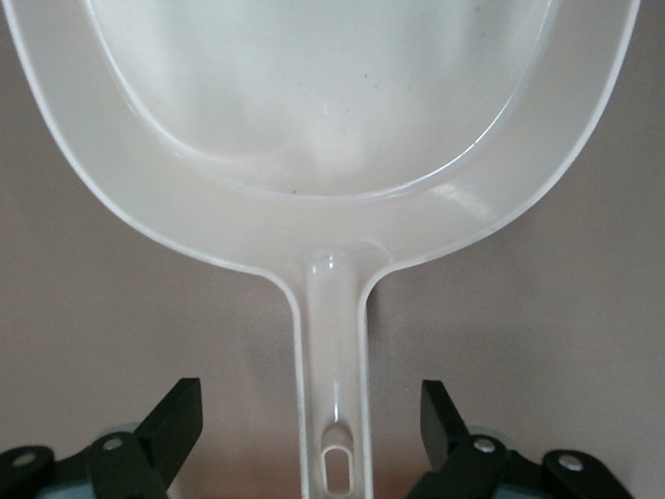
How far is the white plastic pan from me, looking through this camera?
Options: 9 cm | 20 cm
20 cm
